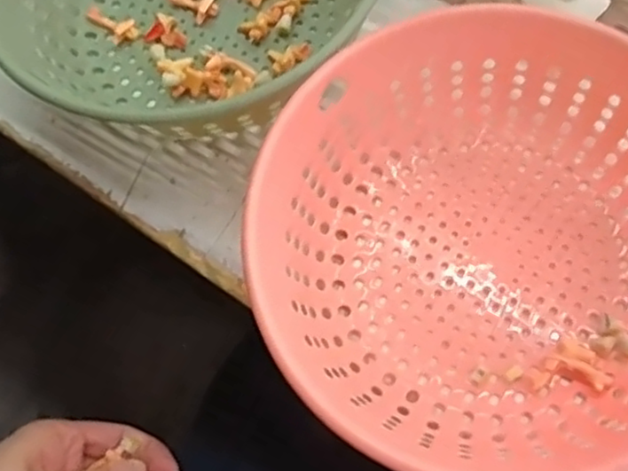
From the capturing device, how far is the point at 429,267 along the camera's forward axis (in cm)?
35.7

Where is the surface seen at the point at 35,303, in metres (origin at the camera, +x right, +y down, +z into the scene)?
(-0.489, 0.121, 1.278)

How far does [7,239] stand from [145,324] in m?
0.295

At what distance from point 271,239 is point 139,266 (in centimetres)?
99.1

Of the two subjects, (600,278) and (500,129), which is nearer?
(600,278)

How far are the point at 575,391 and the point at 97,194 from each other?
0.961 feet

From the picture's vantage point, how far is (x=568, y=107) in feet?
1.171

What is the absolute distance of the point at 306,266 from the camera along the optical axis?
1.136 ft

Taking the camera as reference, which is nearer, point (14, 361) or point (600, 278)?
point (600, 278)

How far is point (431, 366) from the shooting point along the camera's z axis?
0.339 m

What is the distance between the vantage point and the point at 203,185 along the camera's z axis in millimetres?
399

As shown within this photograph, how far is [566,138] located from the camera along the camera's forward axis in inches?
14.38

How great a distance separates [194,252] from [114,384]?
3.039 ft

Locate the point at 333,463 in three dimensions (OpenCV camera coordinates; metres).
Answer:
(0.018, 0.182, 0.536)

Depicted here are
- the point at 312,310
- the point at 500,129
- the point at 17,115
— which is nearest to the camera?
the point at 312,310

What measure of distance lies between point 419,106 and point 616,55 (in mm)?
112

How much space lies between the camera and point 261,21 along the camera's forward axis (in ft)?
1.394

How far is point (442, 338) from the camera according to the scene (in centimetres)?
34.3

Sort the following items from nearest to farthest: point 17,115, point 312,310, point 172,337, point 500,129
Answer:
point 312,310 < point 500,129 < point 17,115 < point 172,337

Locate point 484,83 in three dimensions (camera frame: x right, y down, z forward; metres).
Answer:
(0.099, -0.088, 0.366)

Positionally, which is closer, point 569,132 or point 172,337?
point 569,132

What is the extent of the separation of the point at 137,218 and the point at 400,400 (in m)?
0.186

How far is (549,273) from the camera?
13.57 inches
